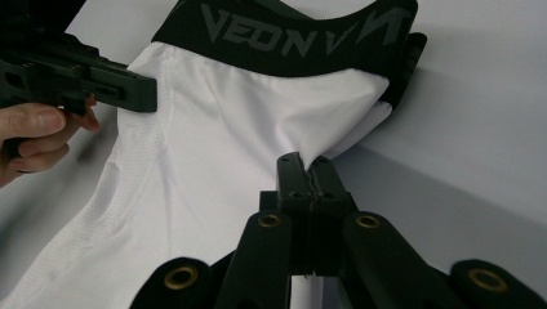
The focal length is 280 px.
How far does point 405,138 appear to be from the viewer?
0.401 feet

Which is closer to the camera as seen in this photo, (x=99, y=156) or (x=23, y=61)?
(x=23, y=61)

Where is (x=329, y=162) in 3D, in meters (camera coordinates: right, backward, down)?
(0.019, -0.095, 0.003)

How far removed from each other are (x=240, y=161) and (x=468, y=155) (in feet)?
0.33

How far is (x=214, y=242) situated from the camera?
150 millimetres

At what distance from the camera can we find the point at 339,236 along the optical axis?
2.99 inches

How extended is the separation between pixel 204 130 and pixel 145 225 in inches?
2.96

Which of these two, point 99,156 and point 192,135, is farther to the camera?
point 99,156

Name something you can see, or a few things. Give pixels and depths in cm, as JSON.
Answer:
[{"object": "black waistband", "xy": [290, 32], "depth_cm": 14.2}]

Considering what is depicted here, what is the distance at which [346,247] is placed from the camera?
67 millimetres

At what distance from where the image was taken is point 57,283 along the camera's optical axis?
195mm

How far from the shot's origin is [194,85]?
6.63 inches

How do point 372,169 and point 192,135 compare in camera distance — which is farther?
point 192,135

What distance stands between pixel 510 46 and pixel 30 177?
43.0cm

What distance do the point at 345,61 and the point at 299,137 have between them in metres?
0.03

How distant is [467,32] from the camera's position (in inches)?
5.02

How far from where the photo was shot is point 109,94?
0.18 metres

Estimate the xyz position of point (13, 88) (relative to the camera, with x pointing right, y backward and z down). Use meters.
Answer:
(-0.158, -0.170, -0.040)
